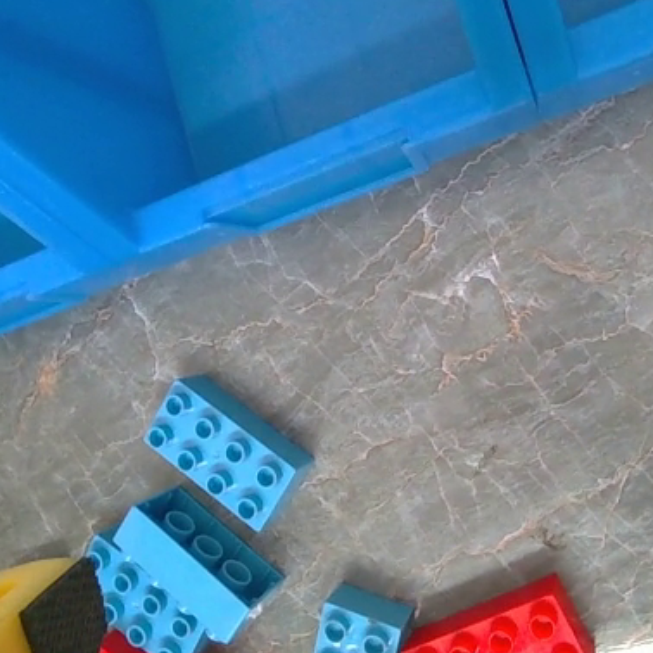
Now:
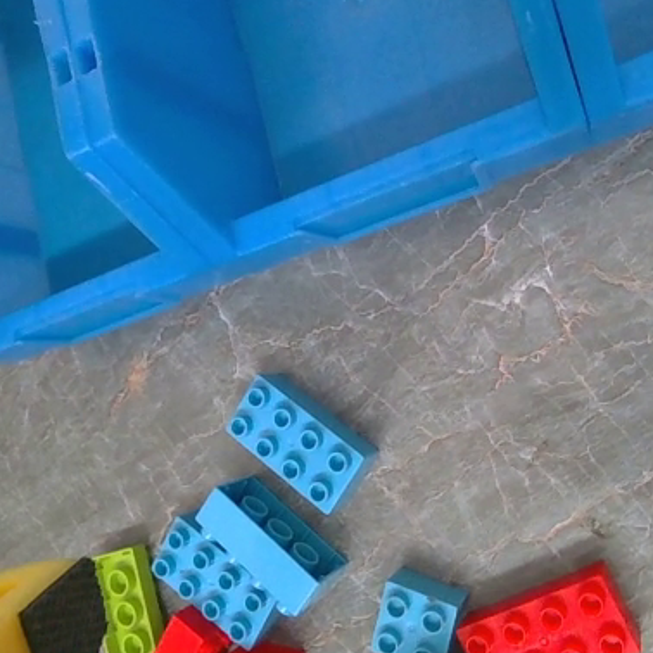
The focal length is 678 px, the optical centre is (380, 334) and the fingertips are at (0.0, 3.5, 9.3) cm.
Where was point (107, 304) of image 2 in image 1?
out of view
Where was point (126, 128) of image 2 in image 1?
out of view
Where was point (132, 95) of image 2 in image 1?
out of view
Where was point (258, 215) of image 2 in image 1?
[164, 203]
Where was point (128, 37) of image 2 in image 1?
out of view
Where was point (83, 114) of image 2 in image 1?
out of view
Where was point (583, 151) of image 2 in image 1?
[530, 127]
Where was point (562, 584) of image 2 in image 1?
[512, 602]
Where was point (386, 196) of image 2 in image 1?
[307, 181]
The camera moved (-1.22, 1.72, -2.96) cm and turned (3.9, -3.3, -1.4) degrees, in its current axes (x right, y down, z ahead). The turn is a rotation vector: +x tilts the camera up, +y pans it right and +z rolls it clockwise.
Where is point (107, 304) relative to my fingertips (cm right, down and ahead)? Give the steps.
Same point in image 1: out of view, so can't triangulate
Estimated depth ≈ 30.1 cm
Right of the camera = (x - centre x) · depth / focal length = (107 - 380) · 30.1 / 678 = -12.1 cm
Down from the camera = (y - centre y) · depth / focal length = (304 - 334) · 30.1 / 678 = -1.3 cm
Offset = (right, down, depth) - fingertips = (-12.1, -1.3, 30.1) - (0.0, 3.5, 9.3) = (-12.1, -4.8, 20.8) cm
If I closed now, would that point be between the fingertips? no
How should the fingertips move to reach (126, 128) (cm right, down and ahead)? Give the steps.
Same point in image 1: out of view, so can't triangulate
Estimated depth ≈ 22.9 cm
Right of the camera = (x - centre x) · depth / focal length = (126 - 380) · 22.9 / 678 = -8.6 cm
Down from the camera = (y - centre y) · depth / focal length = (128 - 334) · 22.9 / 678 = -7.0 cm
Offset = (right, down, depth) - fingertips = (-8.6, -7.0, 22.9) - (0.0, 3.5, 9.3) = (-8.6, -10.5, 13.6) cm
If I closed now, would that point be between the fingertips? no
